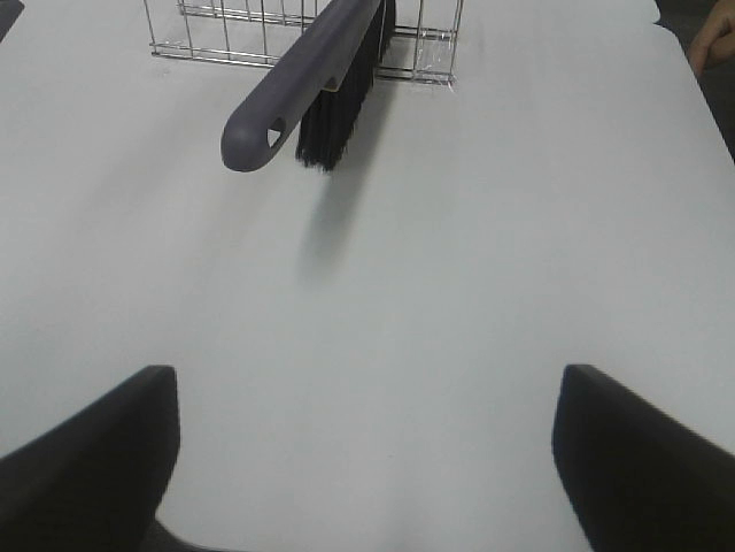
Determine whether pixel (x=334, y=135) is positioned at a distance of less than 40in from the camera.
Answer: yep
Camera-to-pixel (x=566, y=382) range, in inches?
Answer: approximately 4.5in
how far pixel (x=566, y=382) from pixel (x=300, y=421)
Use inches.
Answer: approximately 9.6in
Pixel (x=256, y=260) is how far from the camera, in inches?
Answer: approximately 16.0in
Which one is closer to the lens, pixel (x=388, y=523) or pixel (x=49, y=455), in this image?
Answer: pixel (x=49, y=455)
What is the true 3D distance from pixel (x=695, y=473) to pixel (x=49, y=455), in inches?
Answer: approximately 3.5in
